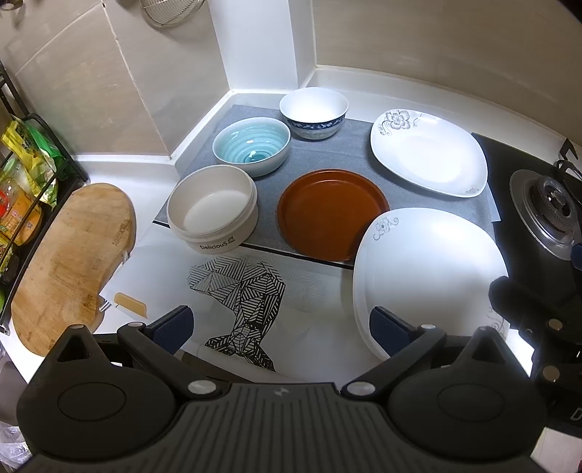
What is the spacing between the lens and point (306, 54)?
1.449 ft

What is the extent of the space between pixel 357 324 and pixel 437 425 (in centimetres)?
22.4

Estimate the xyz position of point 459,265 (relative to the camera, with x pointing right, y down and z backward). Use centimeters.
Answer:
(21.3, 3.2, -28.4)

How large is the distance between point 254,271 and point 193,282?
0.08 meters

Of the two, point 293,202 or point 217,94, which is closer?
point 293,202

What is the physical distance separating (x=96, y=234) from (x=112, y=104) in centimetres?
21.2

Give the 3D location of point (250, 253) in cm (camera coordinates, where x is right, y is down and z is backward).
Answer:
(-4.6, 1.8, -33.4)

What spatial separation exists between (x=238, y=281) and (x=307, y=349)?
114mm

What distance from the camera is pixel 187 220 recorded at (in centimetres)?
36.3

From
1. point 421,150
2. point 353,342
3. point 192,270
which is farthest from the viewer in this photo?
point 421,150

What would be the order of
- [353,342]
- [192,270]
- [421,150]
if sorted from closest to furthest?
[353,342]
[192,270]
[421,150]

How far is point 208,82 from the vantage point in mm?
411

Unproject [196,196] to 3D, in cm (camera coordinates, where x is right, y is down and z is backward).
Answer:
(-13.2, -6.2, -37.0)

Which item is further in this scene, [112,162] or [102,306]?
[112,162]

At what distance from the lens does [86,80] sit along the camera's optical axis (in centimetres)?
26.5

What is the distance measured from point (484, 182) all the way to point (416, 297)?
227mm

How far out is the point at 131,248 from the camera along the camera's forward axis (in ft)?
1.17

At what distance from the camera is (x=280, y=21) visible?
33.7cm

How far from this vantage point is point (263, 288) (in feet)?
1.00

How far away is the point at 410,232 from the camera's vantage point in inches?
12.15

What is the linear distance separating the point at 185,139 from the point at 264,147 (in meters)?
0.13

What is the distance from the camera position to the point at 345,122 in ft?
1.52
